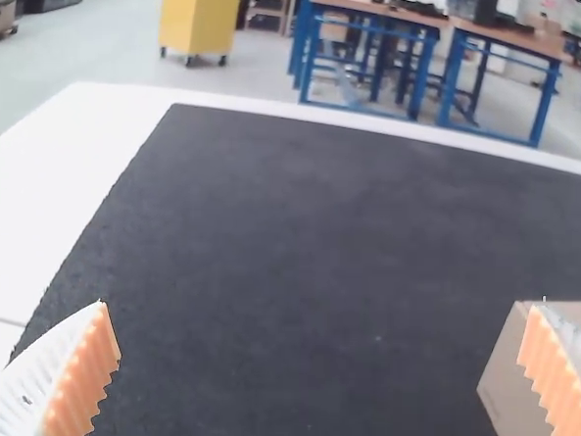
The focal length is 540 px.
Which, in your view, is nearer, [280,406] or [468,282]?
[280,406]

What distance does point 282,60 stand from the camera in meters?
5.534

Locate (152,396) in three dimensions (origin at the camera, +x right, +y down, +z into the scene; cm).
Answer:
(-9.5, 12.0, 33.8)

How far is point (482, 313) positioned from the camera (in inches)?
19.36

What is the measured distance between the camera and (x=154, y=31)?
231.74 inches

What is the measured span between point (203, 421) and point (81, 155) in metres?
0.485

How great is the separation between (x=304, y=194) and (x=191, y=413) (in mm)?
388

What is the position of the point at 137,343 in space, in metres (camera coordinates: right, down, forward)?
(-0.117, 0.094, 0.384)

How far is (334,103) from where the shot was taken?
4.009 meters

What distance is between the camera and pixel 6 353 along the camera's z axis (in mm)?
340

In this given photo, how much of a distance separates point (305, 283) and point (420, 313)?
0.110m

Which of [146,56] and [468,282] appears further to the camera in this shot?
[146,56]

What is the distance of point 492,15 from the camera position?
2.735 m

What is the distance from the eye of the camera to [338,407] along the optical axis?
358 mm

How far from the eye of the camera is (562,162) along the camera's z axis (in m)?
1.071

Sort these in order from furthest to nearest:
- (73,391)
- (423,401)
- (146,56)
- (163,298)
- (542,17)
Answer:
(146,56) → (542,17) → (163,298) → (423,401) → (73,391)

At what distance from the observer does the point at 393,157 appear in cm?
86.2

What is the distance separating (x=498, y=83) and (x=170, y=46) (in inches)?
164.38

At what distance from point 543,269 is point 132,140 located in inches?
23.27

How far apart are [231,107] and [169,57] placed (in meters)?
4.322

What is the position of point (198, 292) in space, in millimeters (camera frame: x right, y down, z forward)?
(-80, 64, 457)

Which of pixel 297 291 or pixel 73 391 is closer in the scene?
pixel 73 391

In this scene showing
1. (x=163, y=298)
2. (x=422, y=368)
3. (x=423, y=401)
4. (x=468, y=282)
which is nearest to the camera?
(x=423, y=401)
